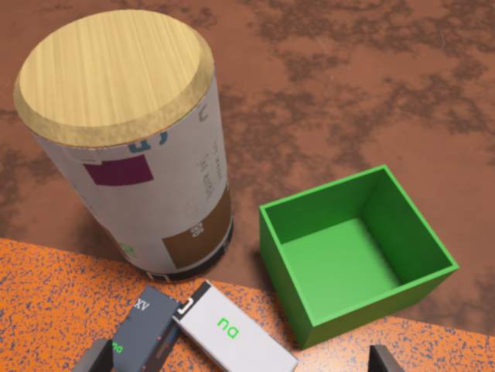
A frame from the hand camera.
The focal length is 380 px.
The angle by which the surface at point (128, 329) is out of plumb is 90 deg.
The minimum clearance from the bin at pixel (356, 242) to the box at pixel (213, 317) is 0.009 m.
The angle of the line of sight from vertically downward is 34 deg.
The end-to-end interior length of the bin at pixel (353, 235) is 0.063 m.
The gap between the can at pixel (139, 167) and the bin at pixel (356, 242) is 0.017 m.
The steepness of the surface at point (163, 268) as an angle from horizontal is 90 deg.
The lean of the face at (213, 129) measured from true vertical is 0 deg.
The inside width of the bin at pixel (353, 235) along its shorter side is 0.054 m.
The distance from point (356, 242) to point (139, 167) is 0.142 m.
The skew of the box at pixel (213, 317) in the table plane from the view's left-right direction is 40 deg.
